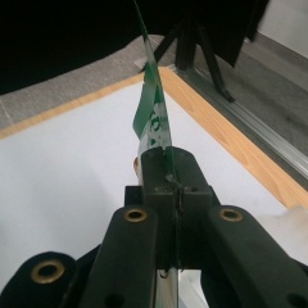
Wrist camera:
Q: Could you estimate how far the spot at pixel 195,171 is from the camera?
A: 9.6 cm
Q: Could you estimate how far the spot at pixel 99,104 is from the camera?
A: 50.0 cm
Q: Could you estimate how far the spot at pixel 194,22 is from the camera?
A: 135.0 cm
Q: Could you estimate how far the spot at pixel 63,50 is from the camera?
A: 124.0 cm
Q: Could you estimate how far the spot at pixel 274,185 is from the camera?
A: 43.5 cm
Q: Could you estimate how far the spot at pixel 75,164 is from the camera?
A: 42.1 cm
